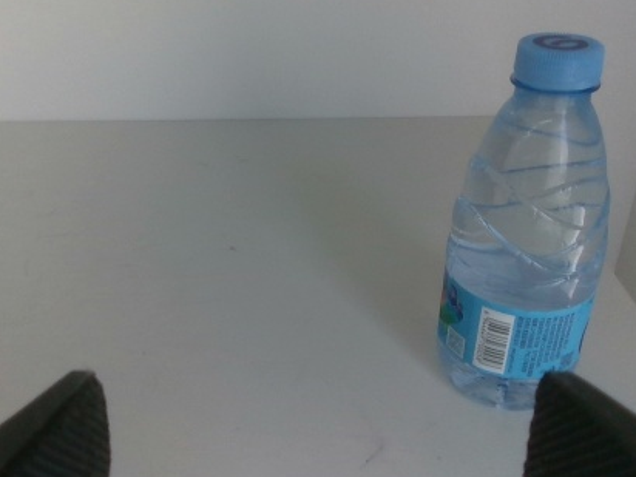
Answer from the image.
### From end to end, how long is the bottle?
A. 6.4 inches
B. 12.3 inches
A.

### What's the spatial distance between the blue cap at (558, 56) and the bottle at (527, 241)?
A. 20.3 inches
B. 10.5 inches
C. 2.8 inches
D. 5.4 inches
C.

